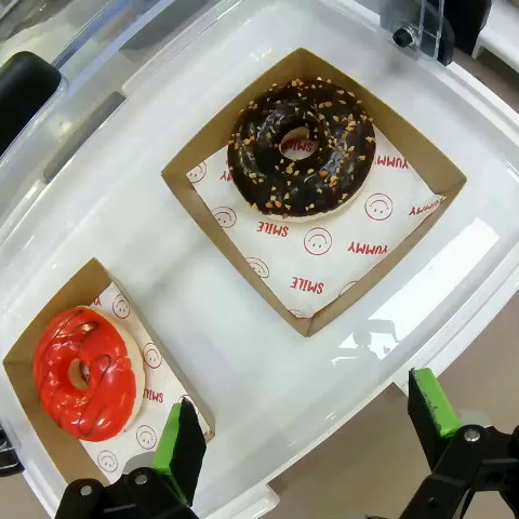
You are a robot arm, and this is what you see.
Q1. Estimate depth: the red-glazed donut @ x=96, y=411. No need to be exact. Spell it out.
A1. nine inches

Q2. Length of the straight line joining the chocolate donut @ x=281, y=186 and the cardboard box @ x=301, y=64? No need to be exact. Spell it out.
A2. four inches

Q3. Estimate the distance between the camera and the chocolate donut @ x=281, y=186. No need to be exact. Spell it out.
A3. nine inches

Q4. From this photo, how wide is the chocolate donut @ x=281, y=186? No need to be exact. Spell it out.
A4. three inches

